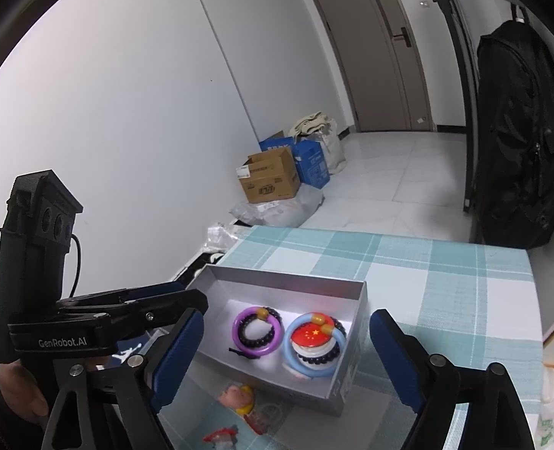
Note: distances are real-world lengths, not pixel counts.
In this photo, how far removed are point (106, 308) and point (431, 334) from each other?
0.247 metres

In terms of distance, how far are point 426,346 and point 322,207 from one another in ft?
3.700

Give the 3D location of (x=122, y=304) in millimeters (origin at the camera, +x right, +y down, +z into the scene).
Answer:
(-83, 40, 100)

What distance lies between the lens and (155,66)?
798 millimetres

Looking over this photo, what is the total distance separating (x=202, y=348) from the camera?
234mm

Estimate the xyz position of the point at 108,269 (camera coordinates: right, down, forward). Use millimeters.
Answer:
(-702, 164, 778)

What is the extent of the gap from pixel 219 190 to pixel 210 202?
81mm

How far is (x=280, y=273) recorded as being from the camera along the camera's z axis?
0.212m

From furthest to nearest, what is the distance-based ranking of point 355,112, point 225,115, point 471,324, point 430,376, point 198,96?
point 355,112 > point 225,115 > point 198,96 > point 471,324 > point 430,376

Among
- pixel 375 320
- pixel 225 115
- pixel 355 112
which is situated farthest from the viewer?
pixel 355 112

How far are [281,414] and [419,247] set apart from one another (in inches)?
9.58

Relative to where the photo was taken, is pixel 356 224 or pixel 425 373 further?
pixel 356 224

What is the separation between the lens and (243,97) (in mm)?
1238

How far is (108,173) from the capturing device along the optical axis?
752 mm

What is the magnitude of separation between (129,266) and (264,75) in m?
1.371

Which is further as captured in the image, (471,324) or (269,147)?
(269,147)

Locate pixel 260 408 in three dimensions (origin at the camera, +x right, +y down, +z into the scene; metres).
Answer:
(-0.016, 0.159, 0.159)

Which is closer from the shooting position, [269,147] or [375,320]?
[375,320]

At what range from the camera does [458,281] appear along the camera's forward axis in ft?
0.625

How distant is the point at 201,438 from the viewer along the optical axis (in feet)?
0.458

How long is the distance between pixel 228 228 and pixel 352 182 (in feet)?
2.634

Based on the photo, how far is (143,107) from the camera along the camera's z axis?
81.3 centimetres

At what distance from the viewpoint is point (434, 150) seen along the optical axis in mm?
1453
